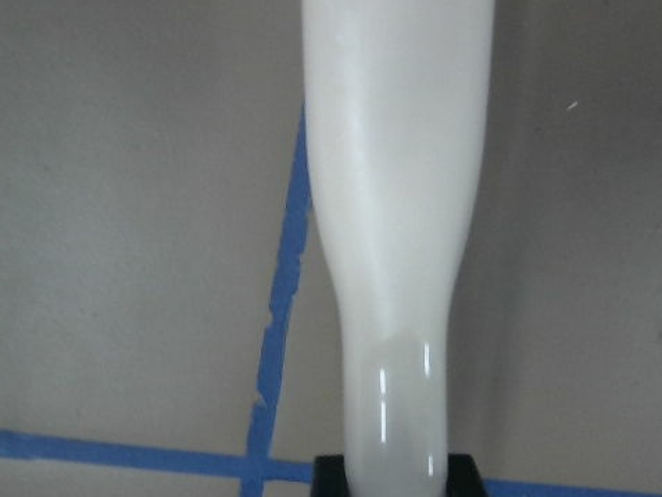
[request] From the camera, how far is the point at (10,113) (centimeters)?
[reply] 22.4 centimeters
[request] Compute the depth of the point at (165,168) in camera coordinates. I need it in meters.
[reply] 0.232 meters
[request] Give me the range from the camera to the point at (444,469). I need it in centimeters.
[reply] 14.1 centimeters
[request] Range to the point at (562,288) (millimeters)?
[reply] 259 millimeters
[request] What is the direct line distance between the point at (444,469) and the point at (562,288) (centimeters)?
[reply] 14.0 centimeters
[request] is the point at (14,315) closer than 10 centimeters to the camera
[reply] no
